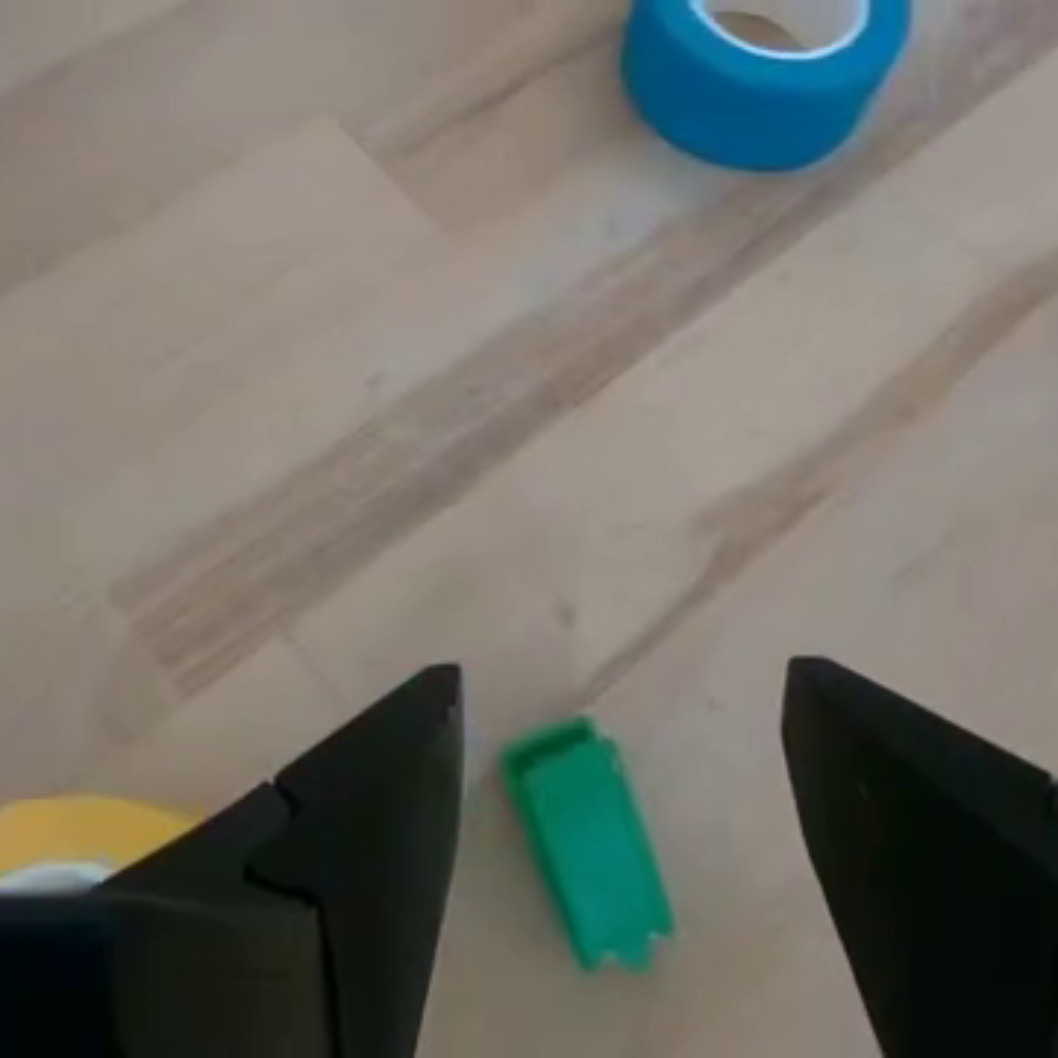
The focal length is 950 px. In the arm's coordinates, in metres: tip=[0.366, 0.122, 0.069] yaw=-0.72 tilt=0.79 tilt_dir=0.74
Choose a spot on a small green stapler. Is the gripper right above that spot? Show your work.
Small green stapler: at (586, 847)
Spot straight below the gripper: (556, 772)
Offset right in the picture ~ 0.005 m
Offset up in the picture ~ -0.012 m
Picture right, in the arm's axes = (cos(yaw), sin(yaw)) = (cos(-0.72), sin(-0.72)) = (0.752, -0.659)
Picture up, in the arm's axes = (-sin(yaw), cos(yaw)) = (0.659, 0.752)
Move = offset right * picture right + offset up * picture up = 0.005 * (0.752, -0.659) + (-0.012) * (0.659, 0.752) = (-0.004, -0.012) m
Goal = tip + move = (0.366, 0.122) + (-0.004, -0.012) = (0.362, 0.110) m
Distance to move = sqrt((-0.004)**2 + (-0.012)**2) = 0.013 m
Lined up (within 0.02 m)? 0.013 < 0.02, so yes
